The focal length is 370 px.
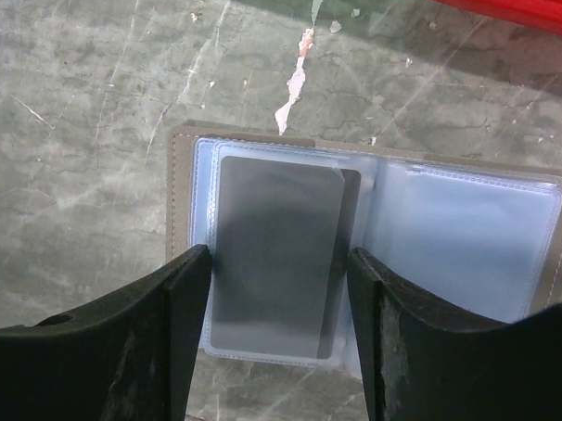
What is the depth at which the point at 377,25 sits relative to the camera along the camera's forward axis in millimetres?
134

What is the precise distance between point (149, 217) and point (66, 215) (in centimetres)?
3.9

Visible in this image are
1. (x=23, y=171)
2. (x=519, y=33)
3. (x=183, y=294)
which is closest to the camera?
(x=183, y=294)

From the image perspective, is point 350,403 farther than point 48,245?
No

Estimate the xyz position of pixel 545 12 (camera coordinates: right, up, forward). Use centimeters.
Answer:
(7.4, 5.6, 9.9)

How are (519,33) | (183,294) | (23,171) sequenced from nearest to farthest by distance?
(183,294), (519,33), (23,171)

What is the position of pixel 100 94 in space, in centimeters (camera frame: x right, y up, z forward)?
(-7.4, 4.8, 15.1)

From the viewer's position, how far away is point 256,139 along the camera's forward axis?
14.9cm

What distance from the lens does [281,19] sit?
0.14 metres

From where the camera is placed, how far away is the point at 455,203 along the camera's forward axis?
143 mm

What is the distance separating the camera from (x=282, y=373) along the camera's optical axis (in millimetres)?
176

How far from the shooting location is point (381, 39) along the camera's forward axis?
13.5 centimetres

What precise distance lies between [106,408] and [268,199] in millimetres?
98

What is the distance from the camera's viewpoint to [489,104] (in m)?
0.14

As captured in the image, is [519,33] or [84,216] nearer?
[519,33]

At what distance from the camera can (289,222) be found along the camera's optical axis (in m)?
0.15

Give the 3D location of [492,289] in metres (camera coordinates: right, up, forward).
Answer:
(0.091, -0.034, 0.152)

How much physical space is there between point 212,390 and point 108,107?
0.461 ft

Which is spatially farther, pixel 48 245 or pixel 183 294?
pixel 48 245

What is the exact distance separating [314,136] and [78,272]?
127 millimetres

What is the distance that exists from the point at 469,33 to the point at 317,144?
69 millimetres

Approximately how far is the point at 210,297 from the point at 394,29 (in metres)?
0.12

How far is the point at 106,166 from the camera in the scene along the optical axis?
0.522 feet
